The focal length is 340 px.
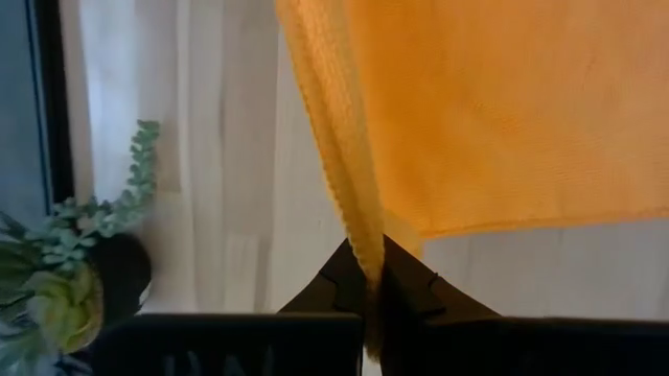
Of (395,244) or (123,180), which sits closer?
(395,244)

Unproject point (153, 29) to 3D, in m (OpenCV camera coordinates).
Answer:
(-0.152, -0.133, 0.276)

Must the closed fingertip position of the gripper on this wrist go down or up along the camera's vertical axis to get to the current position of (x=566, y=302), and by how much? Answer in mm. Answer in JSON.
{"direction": "down", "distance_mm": 44}

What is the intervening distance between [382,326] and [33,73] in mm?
409

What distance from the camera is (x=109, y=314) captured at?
0.267 m

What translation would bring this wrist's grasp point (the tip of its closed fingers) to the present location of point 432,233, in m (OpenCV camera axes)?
(0.050, 0.007, 0.104)

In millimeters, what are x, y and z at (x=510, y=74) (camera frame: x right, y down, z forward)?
(96, -65, 186)

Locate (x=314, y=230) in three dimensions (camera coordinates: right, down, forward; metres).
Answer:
(-0.017, 0.028, 0.246)

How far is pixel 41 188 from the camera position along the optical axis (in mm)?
337

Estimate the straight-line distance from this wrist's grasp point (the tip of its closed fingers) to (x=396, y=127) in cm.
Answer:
12.2

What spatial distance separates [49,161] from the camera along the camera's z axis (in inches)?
12.82

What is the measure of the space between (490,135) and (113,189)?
32.9 cm

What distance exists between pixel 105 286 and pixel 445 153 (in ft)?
0.896

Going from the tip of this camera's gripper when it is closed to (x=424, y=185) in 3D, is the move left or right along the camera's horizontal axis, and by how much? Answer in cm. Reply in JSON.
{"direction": "right", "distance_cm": 4.4}

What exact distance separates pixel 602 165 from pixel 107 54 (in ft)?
1.252

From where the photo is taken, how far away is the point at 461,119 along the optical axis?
0.199m

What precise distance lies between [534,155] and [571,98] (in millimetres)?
33

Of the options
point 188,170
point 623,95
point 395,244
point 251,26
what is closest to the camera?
point 395,244

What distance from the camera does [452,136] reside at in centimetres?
20.2

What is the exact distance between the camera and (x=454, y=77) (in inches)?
7.78

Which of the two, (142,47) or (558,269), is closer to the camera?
(558,269)

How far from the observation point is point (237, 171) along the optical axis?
264mm

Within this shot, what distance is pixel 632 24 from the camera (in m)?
0.164

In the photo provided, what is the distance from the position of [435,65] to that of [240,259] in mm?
203

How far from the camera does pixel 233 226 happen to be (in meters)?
0.273

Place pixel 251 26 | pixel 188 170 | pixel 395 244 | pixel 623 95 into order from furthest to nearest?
pixel 188 170
pixel 251 26
pixel 623 95
pixel 395 244

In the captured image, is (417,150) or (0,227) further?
(0,227)
